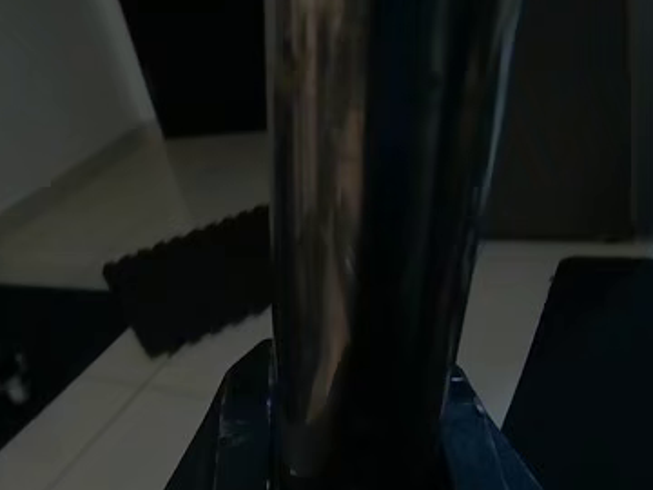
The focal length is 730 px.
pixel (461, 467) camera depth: 6.9cm
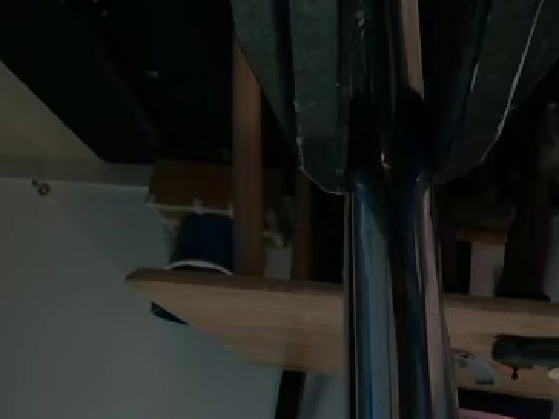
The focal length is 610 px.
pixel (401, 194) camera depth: 9.4cm
